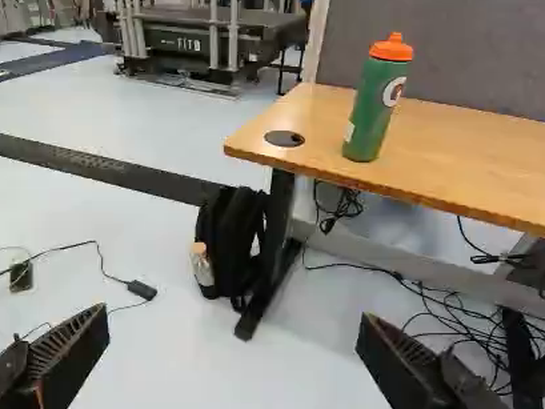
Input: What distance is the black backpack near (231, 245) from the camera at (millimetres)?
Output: It's roughly 1063 mm from the lens.
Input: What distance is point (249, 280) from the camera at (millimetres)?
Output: It's roughly 1215 mm from the lens.
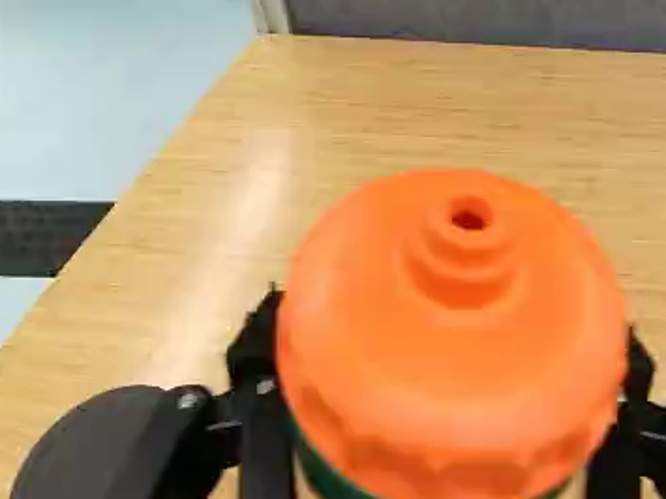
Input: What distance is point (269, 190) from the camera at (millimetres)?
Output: It's roughly 384 mm from the lens.
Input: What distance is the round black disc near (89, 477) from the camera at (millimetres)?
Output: It's roughly 271 mm from the lens.
